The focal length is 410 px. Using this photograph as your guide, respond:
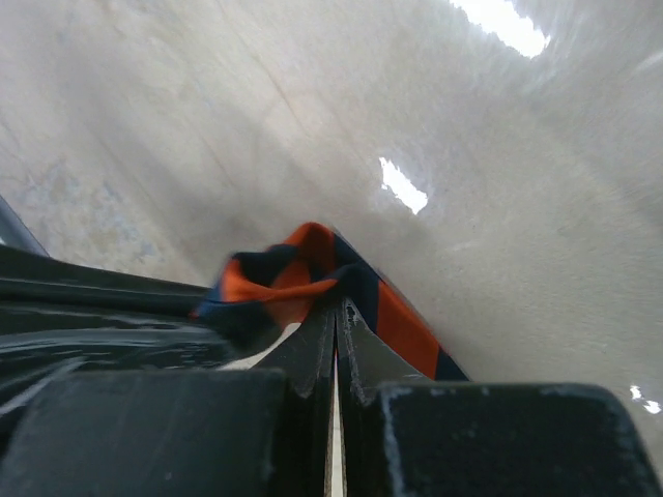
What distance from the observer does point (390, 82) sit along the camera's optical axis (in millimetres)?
137

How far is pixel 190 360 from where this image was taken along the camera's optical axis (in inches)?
4.22

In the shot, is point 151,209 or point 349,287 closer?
point 349,287

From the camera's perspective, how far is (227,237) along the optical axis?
18.7 cm

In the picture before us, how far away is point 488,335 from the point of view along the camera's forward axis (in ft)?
0.47

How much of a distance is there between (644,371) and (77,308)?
0.16 m

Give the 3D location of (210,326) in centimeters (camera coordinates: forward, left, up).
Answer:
(10.5, 3.3, -1.9)

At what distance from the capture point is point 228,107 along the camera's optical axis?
0.17 meters

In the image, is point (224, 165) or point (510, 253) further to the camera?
point (224, 165)

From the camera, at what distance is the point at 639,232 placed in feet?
0.38

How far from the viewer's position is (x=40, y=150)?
24.1cm

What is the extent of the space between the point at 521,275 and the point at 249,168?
114mm

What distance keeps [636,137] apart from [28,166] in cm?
31.0

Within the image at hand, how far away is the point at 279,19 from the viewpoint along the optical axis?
0.15 m

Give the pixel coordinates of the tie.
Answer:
(300, 271)

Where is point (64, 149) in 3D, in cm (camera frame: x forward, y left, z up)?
(23.0, 15.7, 6.0)

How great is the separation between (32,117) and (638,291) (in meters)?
0.31

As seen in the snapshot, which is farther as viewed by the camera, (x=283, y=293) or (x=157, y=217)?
(x=157, y=217)
